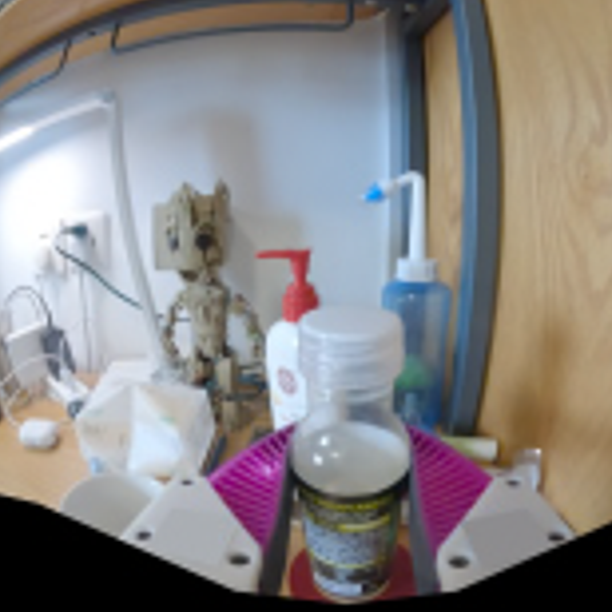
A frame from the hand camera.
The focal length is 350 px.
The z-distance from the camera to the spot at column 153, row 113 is 0.399 m.
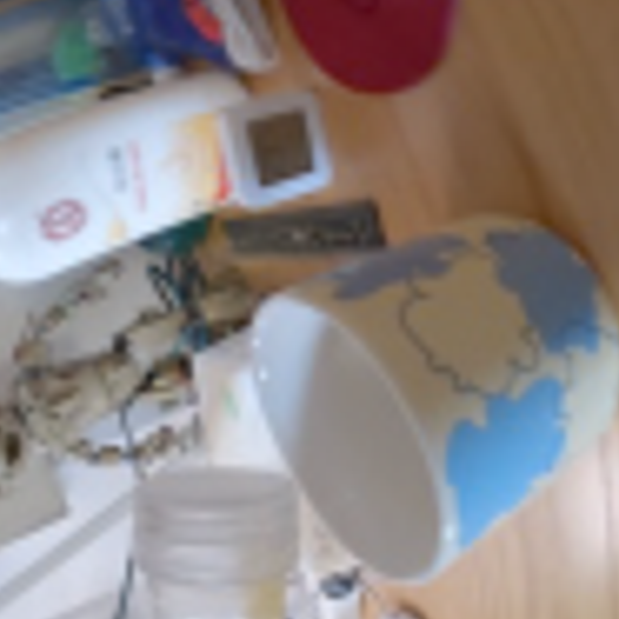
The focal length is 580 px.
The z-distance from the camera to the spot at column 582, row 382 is 0.135 m.
